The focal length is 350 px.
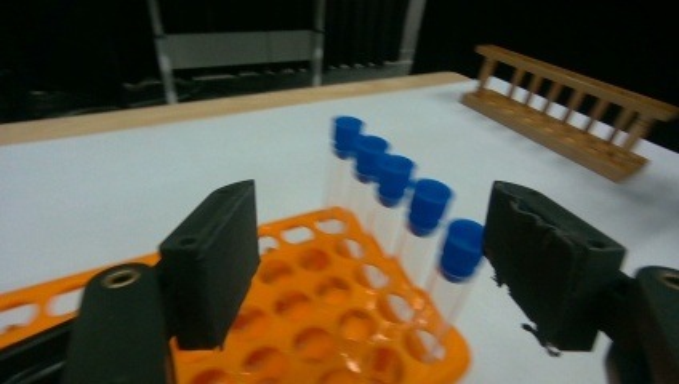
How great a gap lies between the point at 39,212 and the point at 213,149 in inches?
6.01

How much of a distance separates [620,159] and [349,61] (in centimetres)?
232.6

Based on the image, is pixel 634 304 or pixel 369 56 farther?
pixel 369 56

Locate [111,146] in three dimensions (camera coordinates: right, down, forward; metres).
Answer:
(-0.232, -0.047, 0.351)

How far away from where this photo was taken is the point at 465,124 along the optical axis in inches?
18.89

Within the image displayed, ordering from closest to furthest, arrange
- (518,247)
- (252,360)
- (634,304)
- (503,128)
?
(634,304), (518,247), (252,360), (503,128)

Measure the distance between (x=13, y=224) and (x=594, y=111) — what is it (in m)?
0.607

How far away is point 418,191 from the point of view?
0.444 feet

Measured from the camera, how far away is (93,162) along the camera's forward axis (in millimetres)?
327

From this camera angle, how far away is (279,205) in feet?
0.995

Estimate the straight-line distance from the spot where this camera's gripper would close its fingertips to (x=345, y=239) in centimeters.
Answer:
9.7

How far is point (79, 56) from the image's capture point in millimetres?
1438

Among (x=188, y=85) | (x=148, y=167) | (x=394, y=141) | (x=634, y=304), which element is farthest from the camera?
(x=188, y=85)

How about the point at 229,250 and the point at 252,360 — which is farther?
the point at 252,360

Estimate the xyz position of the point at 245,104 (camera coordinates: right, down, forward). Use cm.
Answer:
(-13.7, -12.9, 50.7)

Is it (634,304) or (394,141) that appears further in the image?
(394,141)

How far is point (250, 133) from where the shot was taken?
0.400 metres

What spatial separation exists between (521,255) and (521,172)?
348 mm

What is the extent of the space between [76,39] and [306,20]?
1.180 meters

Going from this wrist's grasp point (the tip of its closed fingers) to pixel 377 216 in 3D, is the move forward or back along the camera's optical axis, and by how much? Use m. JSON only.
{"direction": "forward", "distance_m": 0.049}

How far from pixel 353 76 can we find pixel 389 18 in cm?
50.1

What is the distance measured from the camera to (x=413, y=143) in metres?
0.419

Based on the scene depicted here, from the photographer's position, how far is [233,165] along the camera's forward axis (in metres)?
0.345

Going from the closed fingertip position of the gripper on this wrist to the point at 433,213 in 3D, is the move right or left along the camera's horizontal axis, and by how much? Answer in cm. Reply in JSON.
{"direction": "right", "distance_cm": 2.6}

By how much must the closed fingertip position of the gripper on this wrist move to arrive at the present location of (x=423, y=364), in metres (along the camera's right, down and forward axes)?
(0.027, 0.068, 0.038)

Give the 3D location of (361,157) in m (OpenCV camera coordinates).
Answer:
(0.010, -0.017, 0.163)

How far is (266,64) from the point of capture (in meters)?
2.234
